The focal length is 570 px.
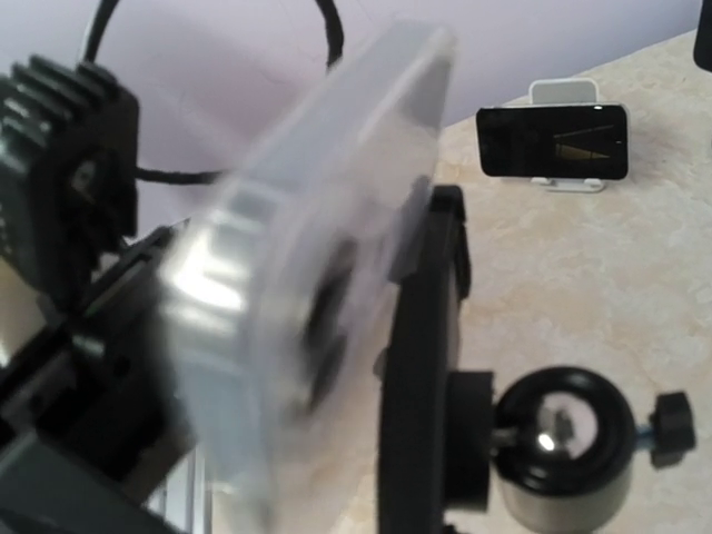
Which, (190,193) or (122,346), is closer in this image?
(122,346)

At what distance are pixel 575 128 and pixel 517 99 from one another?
0.638 feet

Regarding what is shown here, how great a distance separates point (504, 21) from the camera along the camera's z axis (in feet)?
2.102

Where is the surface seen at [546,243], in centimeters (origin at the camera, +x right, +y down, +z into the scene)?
(17.7, -2.2, 49.7)

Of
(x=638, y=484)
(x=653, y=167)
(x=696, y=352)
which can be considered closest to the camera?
(x=638, y=484)

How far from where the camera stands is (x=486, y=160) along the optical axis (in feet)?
1.805

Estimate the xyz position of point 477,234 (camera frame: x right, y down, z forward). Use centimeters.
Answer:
(12.2, -3.2, 53.8)

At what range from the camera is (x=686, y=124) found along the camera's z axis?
522 millimetres

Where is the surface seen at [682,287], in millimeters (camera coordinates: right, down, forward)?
(263, 16, 411)

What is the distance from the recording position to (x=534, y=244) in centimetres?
50.2

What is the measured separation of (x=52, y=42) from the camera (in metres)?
0.577

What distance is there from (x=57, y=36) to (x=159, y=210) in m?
0.271

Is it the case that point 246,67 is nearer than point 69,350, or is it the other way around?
point 69,350

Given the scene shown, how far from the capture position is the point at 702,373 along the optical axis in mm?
361

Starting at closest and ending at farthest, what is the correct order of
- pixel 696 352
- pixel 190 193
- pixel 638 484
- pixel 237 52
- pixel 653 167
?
pixel 638 484, pixel 696 352, pixel 653 167, pixel 237 52, pixel 190 193

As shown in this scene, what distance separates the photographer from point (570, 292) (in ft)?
1.488

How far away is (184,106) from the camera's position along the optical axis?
2.151 ft

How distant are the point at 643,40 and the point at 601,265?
41.2 cm

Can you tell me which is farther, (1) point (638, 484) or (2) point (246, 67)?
(2) point (246, 67)

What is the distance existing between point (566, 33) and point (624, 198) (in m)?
0.285

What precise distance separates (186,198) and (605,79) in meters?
0.556

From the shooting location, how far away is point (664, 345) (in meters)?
0.387

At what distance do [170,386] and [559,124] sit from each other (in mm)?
426
